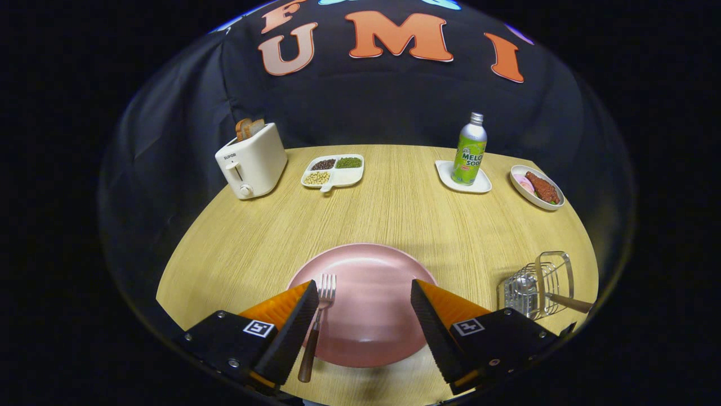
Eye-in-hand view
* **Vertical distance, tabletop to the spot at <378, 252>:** 15 mm
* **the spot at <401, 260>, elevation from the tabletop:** 15 mm
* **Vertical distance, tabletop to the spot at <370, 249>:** 18 mm
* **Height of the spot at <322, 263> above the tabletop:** 16 mm
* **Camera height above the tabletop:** 259 mm
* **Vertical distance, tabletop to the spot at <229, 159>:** 146 mm
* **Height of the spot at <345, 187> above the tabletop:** 0 mm
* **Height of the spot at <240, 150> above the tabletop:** 158 mm
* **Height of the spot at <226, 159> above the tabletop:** 149 mm
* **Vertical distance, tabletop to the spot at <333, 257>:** 15 mm
